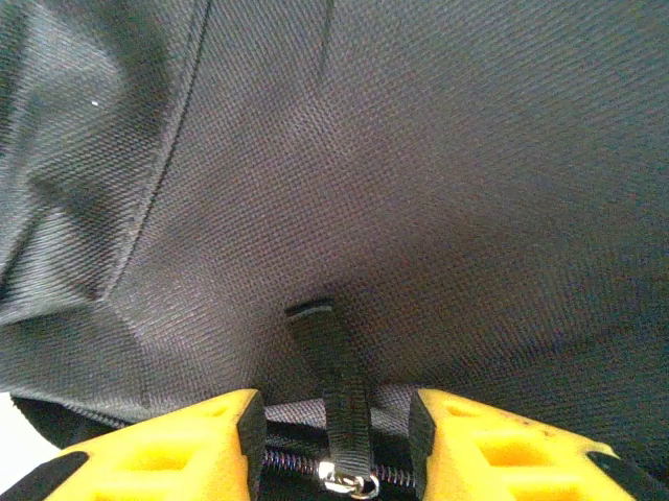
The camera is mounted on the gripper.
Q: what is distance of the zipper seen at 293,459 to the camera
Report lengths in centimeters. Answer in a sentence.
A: From where the picture was taken, the zipper seen at 293,459 is about 9.9 centimeters away.
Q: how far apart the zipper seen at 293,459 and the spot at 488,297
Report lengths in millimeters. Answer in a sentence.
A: Measured in 3D, the distance from the zipper seen at 293,459 to the spot at 488,297 is 60 millimeters.
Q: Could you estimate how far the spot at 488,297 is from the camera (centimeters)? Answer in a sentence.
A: The z-distance from the camera to the spot at 488,297 is 8.9 centimeters.
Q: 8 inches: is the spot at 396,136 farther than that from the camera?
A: no
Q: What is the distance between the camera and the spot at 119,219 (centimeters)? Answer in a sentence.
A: From the lens, the spot at 119,219 is about 9.9 centimeters away.
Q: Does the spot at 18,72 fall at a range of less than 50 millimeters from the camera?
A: no
